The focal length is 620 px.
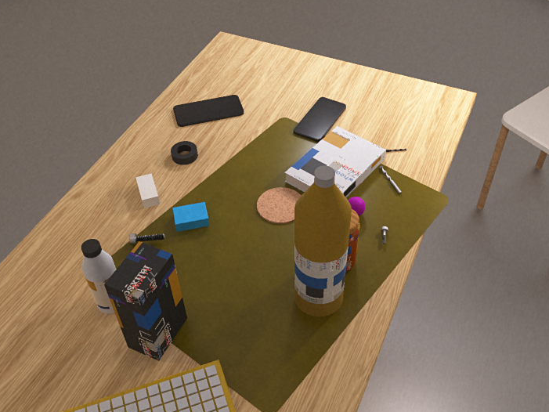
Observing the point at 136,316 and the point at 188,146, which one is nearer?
the point at 136,316

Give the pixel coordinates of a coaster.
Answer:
(278, 205)

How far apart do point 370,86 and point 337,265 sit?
0.691 metres

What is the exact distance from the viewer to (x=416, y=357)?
203.9cm

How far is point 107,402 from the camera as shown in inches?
38.43

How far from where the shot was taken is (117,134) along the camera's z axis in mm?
2843

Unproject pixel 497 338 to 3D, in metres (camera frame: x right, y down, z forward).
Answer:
(0.754, 0.448, 2.078)

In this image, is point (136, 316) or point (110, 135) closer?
point (136, 316)

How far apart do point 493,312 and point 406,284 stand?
30.9cm

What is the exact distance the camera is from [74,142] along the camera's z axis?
2813 mm

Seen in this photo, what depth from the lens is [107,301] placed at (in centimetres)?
108.1

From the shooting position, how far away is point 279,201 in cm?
127.8

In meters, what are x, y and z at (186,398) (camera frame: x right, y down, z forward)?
(-0.138, 0.303, 0.981)

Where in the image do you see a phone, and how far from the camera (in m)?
(319, 119), 1.448 m

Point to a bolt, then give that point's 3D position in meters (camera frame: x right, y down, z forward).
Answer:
(144,238), at (-0.252, 0.063, 1.206)

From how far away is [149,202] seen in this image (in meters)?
1.273

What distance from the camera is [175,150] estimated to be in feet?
4.493

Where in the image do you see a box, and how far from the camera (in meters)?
(190,216), 1.230 meters

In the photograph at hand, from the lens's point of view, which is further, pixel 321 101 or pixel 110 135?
pixel 110 135

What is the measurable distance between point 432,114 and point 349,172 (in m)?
0.313

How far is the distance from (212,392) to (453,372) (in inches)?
49.03
